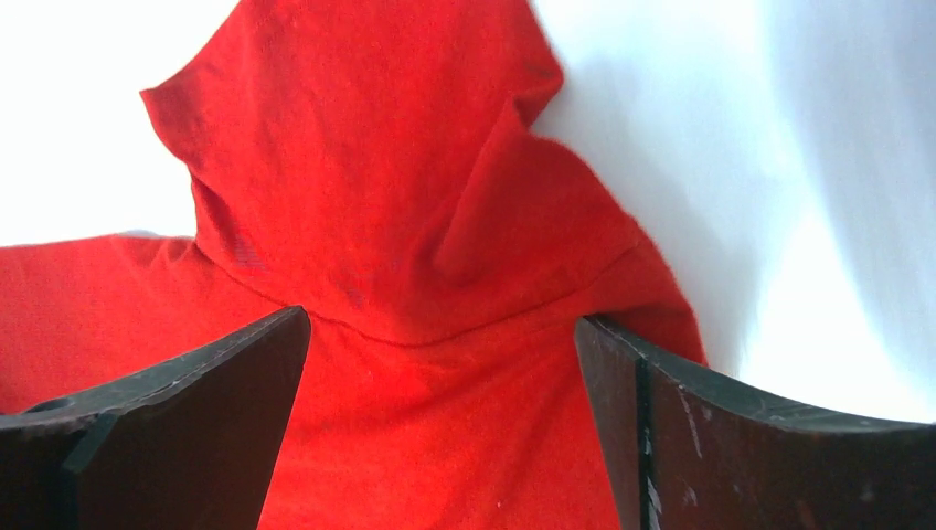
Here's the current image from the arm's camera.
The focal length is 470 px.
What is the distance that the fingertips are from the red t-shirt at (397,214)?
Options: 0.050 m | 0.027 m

0.050 m

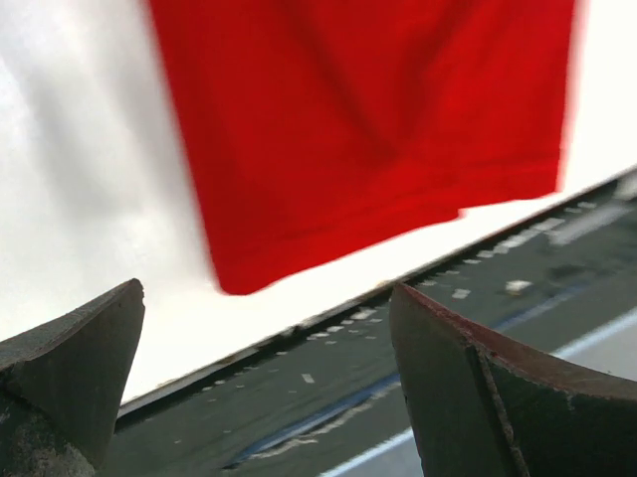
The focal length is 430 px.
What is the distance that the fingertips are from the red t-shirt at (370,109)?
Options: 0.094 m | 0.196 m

0.094 m

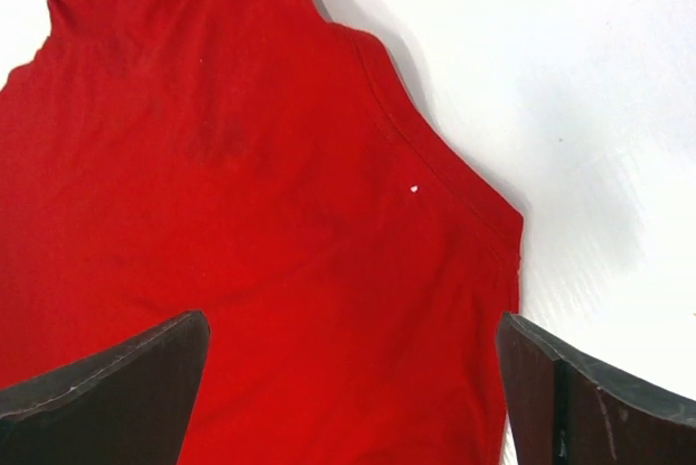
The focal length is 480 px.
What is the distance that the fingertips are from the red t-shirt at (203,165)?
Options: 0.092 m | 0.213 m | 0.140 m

0.213 m

